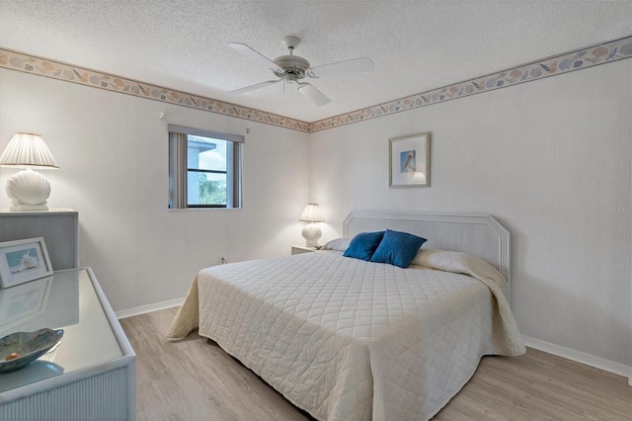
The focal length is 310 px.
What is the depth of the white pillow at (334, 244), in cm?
386.9
